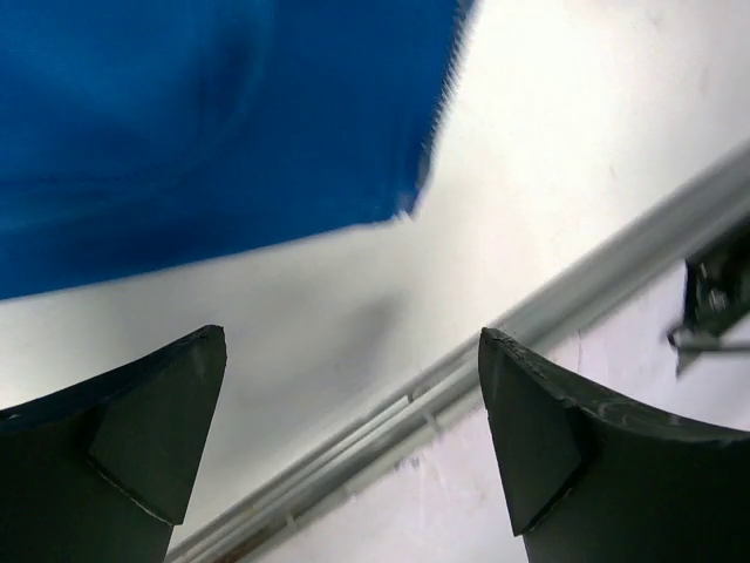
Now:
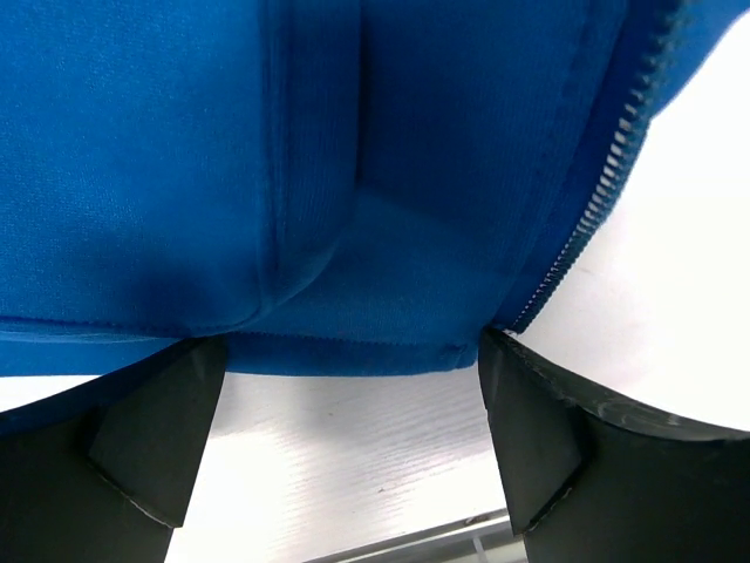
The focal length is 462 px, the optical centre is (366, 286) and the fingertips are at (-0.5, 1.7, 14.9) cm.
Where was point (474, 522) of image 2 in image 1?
[419, 395]
